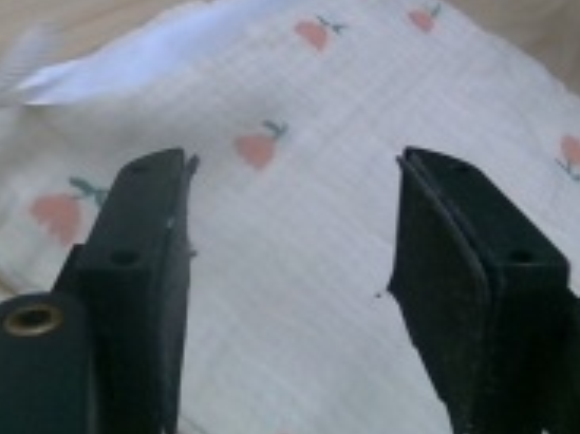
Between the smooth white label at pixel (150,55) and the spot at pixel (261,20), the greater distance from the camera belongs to the spot at pixel (261,20).
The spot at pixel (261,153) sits 25.0cm from the camera.
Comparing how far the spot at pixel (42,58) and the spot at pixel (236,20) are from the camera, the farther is the spot at pixel (236,20).
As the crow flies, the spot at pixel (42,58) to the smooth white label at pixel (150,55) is 4.1cm.
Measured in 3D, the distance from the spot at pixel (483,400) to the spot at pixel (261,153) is 17.9cm.
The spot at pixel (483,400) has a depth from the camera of 7.8cm.
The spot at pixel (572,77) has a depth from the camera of 37.4cm.
